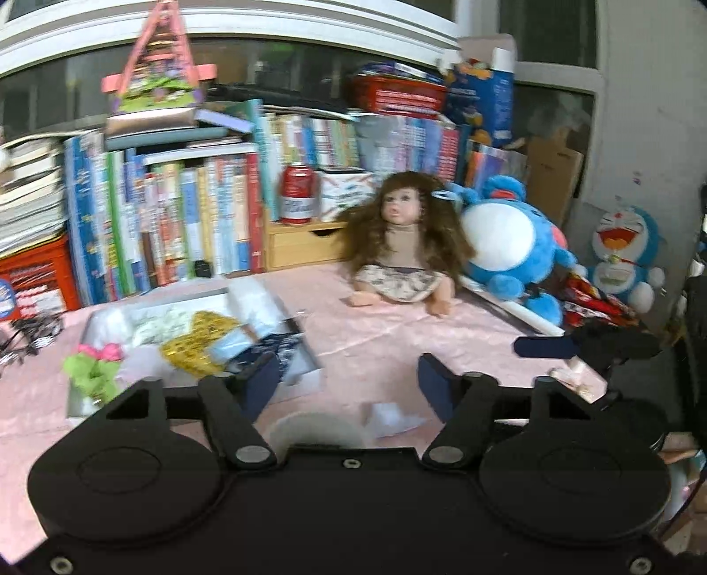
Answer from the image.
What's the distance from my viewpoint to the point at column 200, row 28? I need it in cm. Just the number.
49.9
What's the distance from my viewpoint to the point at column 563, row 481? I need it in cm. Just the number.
4.2
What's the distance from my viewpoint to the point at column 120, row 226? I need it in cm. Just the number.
46.3
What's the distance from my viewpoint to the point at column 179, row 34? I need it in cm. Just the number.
41.9
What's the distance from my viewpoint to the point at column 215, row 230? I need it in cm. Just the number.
58.6
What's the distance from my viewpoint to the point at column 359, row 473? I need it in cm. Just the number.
5.4
